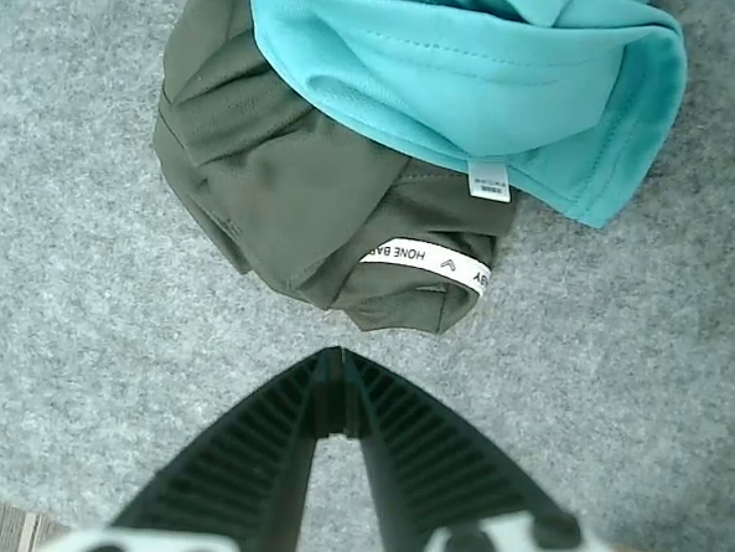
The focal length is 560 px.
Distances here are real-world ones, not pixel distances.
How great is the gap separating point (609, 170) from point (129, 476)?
245 millimetres

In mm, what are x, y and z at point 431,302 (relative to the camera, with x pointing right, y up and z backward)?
(25, -10, -220)

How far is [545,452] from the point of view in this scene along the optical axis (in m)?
0.237

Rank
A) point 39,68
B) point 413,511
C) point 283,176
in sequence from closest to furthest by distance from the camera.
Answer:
point 413,511 → point 283,176 → point 39,68

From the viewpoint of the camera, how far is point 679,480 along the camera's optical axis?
0.234 m

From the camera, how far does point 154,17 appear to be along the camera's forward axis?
0.211 meters

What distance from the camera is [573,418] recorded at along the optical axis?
0.233 metres

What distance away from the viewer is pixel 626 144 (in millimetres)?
200

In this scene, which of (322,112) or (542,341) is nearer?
(322,112)

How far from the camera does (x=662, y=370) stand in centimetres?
22.6

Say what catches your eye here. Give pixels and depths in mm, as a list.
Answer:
- teal shirt (475, 57): 149 mm
- olive shirt (303, 194): 185 mm

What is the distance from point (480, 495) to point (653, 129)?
0.526 feet

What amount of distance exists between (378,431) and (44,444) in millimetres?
224

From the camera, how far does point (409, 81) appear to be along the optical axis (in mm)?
157

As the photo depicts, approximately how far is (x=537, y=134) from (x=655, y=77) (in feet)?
0.166

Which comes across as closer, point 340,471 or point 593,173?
point 593,173

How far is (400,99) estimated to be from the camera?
0.165m

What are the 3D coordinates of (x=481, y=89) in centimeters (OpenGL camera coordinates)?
(3.2, 5.2, -15.7)
